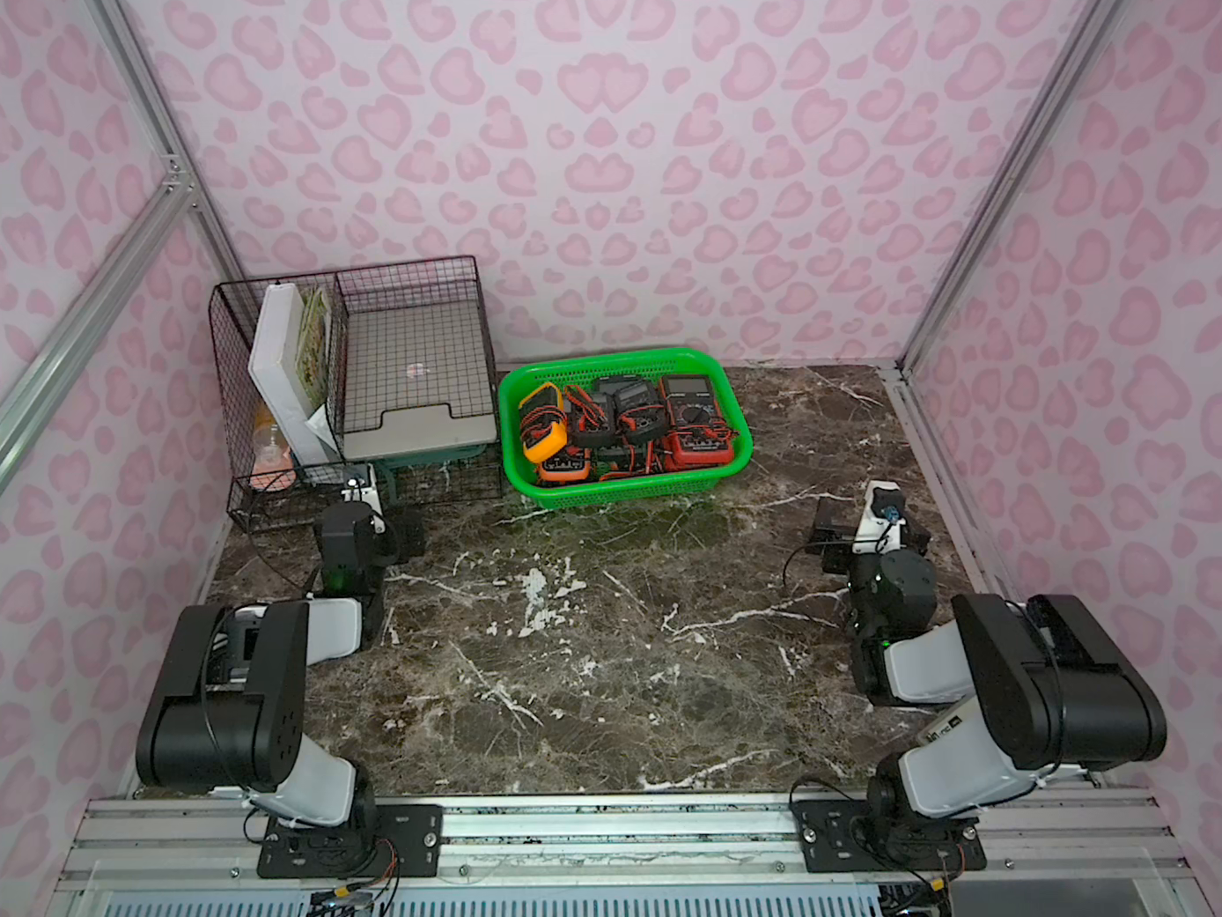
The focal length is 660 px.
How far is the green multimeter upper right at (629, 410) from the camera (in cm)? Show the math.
Opposite edges: (592, 410), (666, 410)
Real span ~ 11.1 cm
Apparent span = 666 - 592 = 74 px
Distance = focal length * real span / apparent span = 660 * 11.1 / 74 = 99.0 cm
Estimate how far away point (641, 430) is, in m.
0.967
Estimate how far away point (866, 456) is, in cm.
110.0
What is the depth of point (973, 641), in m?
0.519
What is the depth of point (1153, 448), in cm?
77.7
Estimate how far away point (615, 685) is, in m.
0.865
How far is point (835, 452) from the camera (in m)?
1.111
